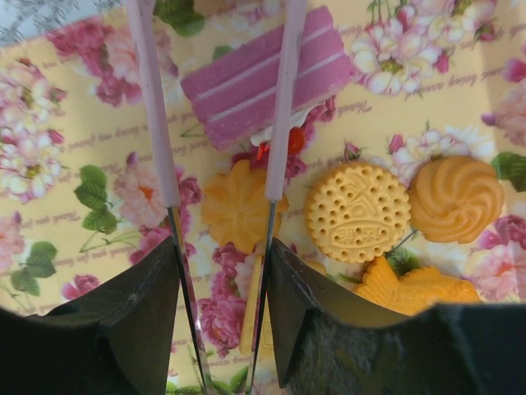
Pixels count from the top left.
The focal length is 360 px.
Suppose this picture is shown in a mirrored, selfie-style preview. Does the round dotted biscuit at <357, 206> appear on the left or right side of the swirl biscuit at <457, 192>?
Right
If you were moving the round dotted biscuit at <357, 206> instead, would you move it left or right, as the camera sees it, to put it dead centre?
Left
